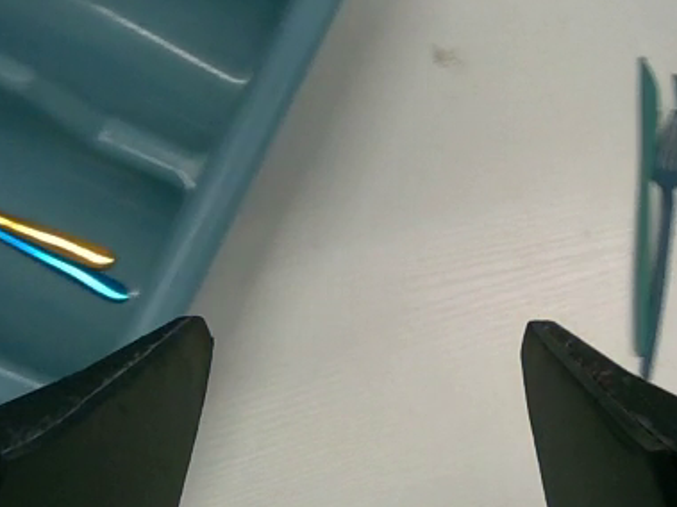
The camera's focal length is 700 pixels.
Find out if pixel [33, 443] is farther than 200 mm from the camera no
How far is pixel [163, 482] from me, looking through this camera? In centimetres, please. 12.6 cm
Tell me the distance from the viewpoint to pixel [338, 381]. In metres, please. 0.373 m
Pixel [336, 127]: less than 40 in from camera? yes
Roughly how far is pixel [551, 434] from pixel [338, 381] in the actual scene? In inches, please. 10.1 in
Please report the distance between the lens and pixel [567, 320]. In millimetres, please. 392 mm
